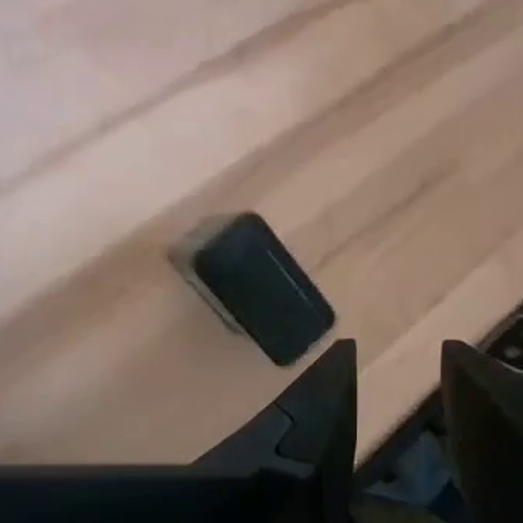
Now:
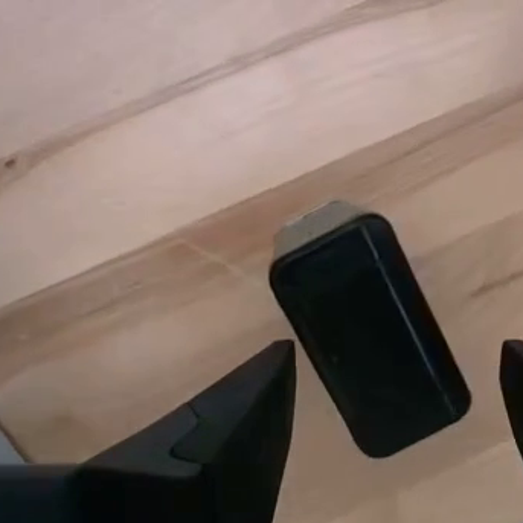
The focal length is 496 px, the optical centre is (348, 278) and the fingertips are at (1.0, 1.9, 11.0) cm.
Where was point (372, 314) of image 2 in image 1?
[266, 275]
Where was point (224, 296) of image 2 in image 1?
[136, 308]
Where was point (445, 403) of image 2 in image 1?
[323, 323]
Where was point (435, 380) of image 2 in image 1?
[314, 311]
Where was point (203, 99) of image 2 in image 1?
[85, 157]
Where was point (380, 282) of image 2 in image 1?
[266, 256]
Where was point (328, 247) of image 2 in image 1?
[226, 239]
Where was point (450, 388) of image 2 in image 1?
[323, 313]
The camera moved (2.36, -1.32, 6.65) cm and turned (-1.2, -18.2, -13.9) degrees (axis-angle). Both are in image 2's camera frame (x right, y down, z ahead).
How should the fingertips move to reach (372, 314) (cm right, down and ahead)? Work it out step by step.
Same point in image 1: (266, 275)
Lens distortion: small
With the camera's turn undone = (266, 275) rotated by (1.2, 18.2, 13.9) degrees = (428, 264)
Shift in x = 428 − 372 = 56 px
Pixels from centre = 428 − 348 = 80 px
Depth = (focal length × move right − pixels from centre × move ahead) / shift = (496 × 2.36 − 80 × 6.65) / 56 = (1170.56 − 532) / 56 = 638.56 / 56 = 11.4 cm
Right of the camera = (x − centre x) × depth / focal length = (372 − 348) × 11.4 / 496 = 0.6 cm
Down from the camera = (y − centre y) × depth / focal length = (314 − 278) × 11.4 / 496 = 0.8 cm
From the fingertips = (right, down, depth) − fingertips = (0.6, 0.8, 11.4) − (1.0, 1.9, 11.0) = (-0.4, -1.1, 0.4) cm
Between the fingers? maybe
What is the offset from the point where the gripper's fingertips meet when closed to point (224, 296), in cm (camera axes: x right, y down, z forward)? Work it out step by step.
Same point in image 1: (136, 308)
Lens distortion: small
With the camera's turn undone = (136, 308) rotated by (1.2, 18.2, 13.9) degrees = (304, 266)
Shift in x = 304 − 224 = 80 px
Pixels from centre = 304 − 348 = -44 px
Depth = (focal length × move right − pixels from centre × move ahead) / shift = (496 × 2.36 − (-44) × 6.65) / 80 = (1170.56 − (-292.6)) / 80 = 1463.16 / 80 = 18.3 cm
Right of the camera = (x − centre x) × depth / focal length = (224 − 348) × 18.3 / 496 = -4.6 cm
Down from the camera = (y − centre y) × depth / focal length = (296 − 278) × 18.3 / 496 = 0.7 cm
From the fingertips = (right, down, depth) − fingertips = (-4.6, 0.7, 18.3) − (1.0, 1.9, 11.0) = (-5.6, -1.2, 7.3) cm
Between the fingers? no
